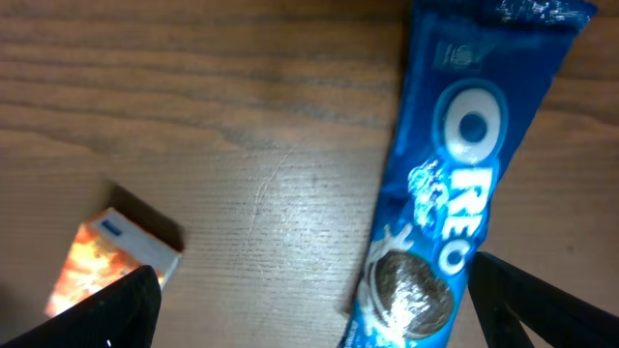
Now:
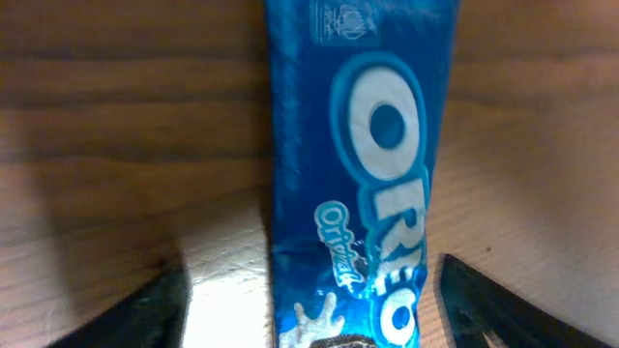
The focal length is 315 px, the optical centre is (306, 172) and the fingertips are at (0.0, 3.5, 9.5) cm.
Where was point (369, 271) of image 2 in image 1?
[438, 219]
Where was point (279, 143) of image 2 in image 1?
[398, 123]
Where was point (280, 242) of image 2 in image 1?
[386, 185]
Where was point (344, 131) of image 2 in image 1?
[440, 126]
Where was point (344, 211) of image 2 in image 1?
[429, 175]
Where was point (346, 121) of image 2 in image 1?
[443, 119]
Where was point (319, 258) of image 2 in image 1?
[406, 201]
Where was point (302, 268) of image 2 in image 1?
[394, 205]
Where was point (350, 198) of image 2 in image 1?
[435, 168]
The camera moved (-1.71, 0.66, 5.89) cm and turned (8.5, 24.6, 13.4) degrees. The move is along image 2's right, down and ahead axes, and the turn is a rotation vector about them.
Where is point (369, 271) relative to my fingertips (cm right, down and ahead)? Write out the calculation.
Same point in image 1: (438, 219)
Lens distortion: small
With the camera's turn undone = (438, 219) rotated by (-8.5, -24.6, -13.4) degrees = (310, 247)
Disparity in x = 310 − 369 = -59 px
Pixels from centre = 310 − 306 = 4 px
Depth = (focal length × move right − pixels from centre × move ahead) ÷ disparity = (315 × (-1.71) − 4 × 5.89) ÷ (-59) = (-538.65 − 23.56) ÷ (-59) = -562.21 ÷ (-59) = 9.5 cm
Right of the camera = (x − centre x) × depth ÷ focal length = (369 − 306) × 9.5 ÷ 315 = 1.9 cm
Down from the camera = (y − centre y) × depth ÷ focal length = (271 − 172) × 9.5 ÷ 315 = 3.0 cm
From the fingertips = (right, down, depth) − fingertips = (1.9, 3.0, 9.5) − (0.0, 3.5, 9.5) = (1.9, -0.5, 0.0) cm
Is that point where the fingertips would close? yes
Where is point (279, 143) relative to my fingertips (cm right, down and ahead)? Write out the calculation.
Same point in image 1: (398, 123)
Lens distortion: small
With the camera's turn undone = (398, 123) rotated by (-8.5, -24.6, -13.4) degrees = (253, 167)
Disparity in x = 253 − 279 = -26 px
Pixels from centre = 253 − 306 = -53 px
Depth = (focal length × move right − pixels from centre × move ahead) ÷ disparity = (315 × (-1.71) − (-53) × 5.89) ÷ (-26) = (-538.65 − (-312.17)) ÷ (-26) = -226.48 ÷ (-26) = 8.7 cm
Right of the camera = (x − centre x) × depth ÷ focal length = (279 − 306) × 8.7 ÷ 315 = -0.7 cm
Down from the camera = (y − centre y) × depth ÷ focal length = (143 − 172) × 8.7 ÷ 315 = -0.8 cm
From the fingertips = (right, down, depth) − fingertips = (-0.7, -0.8, 8.7) − (0.0, 3.5, 9.5) = (-0.7, -4.3, -0.8) cm
Is that point where the fingertips would close? no
